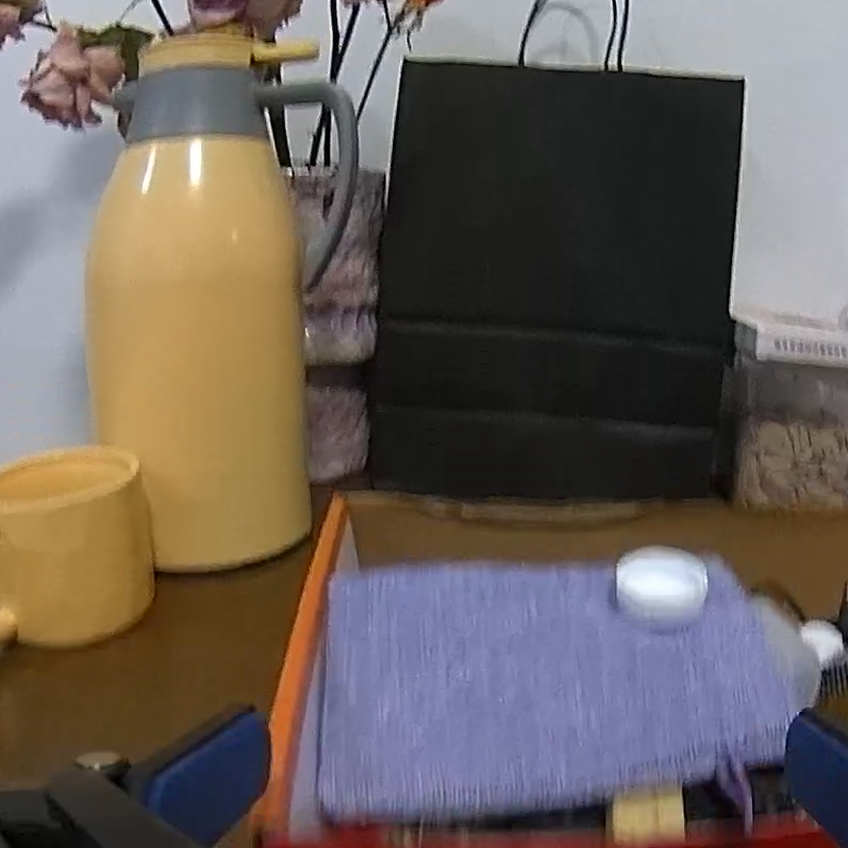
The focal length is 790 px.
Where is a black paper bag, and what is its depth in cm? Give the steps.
Position in the image: (562, 281)
Edges: (379, 275), (729, 293)
Size in pixels = sqrt((729 - 379)^2 + (293 - 275)^2) = 350 px
Actual size: about 25.3 cm
Distance from the camera = focal length * actual size / size in pixels = 790 * 25.3 / 350 = 57.1 cm
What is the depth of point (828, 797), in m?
0.12
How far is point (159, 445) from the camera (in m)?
0.41
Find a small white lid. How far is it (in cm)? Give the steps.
Position in the image: (663, 589)
Edges: (615, 587), (709, 587)
Size in pixels = 709 - 615 = 94 px
Actual size: about 3.1 cm
Distance from the camera = focal length * actual size / size in pixels = 790 * 3.1 / 94 = 26.1 cm
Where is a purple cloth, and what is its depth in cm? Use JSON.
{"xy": [541, 685], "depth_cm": 23.3}
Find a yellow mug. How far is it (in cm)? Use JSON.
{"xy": [51, 547], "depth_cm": 32.8}
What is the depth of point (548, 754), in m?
0.22
